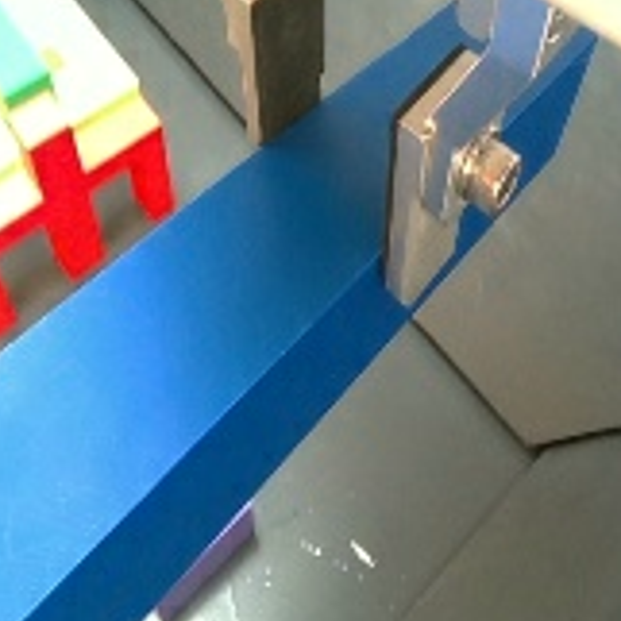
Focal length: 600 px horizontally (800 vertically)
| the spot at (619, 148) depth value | 36.0 centimetres |
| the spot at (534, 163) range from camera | 19.0 centimetres |
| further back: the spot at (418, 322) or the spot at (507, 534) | the spot at (418, 322) |
